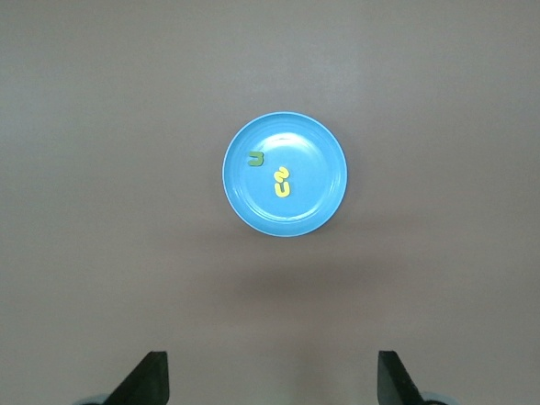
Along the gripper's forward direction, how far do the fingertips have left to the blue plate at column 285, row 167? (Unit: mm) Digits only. 432
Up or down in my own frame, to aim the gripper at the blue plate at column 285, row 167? up
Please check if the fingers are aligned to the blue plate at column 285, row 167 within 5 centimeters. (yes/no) No
